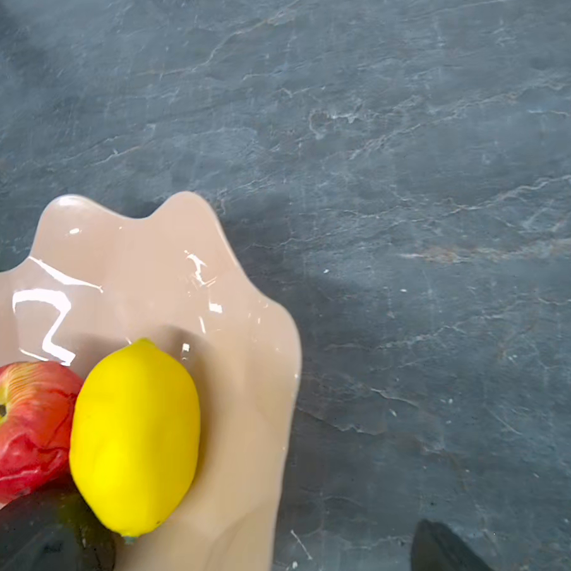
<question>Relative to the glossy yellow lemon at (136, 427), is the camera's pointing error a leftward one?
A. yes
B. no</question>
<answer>B.</answer>
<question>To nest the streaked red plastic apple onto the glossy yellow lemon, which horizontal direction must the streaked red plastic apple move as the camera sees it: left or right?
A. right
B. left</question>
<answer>A.</answer>
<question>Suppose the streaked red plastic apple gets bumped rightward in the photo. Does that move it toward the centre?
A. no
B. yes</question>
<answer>B.</answer>
